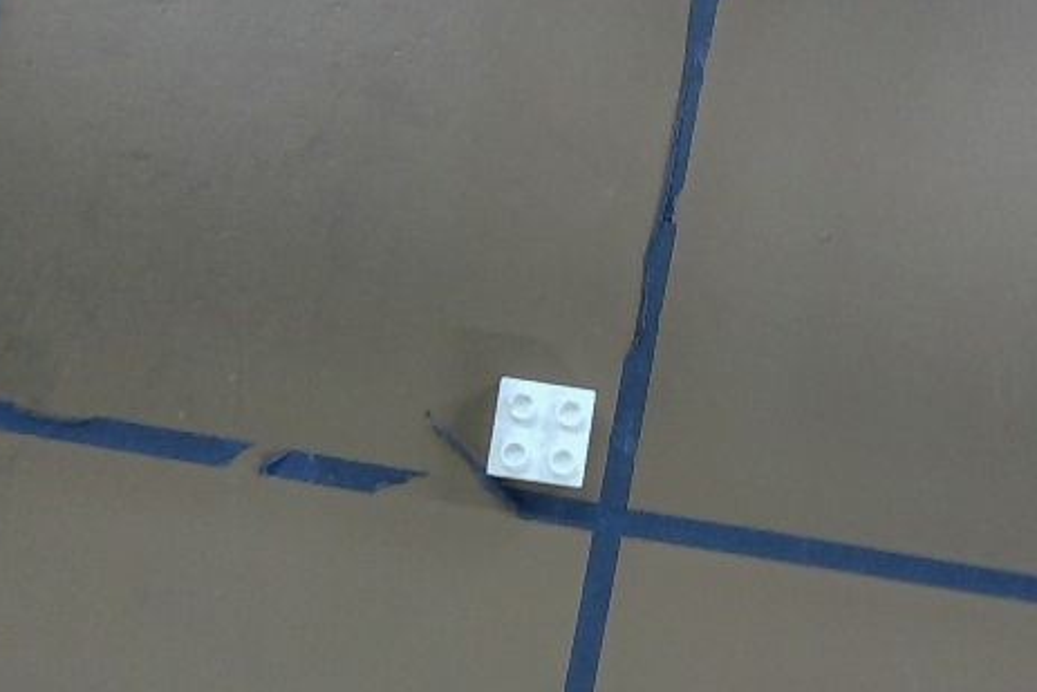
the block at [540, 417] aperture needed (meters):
0.030
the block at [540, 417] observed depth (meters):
0.334
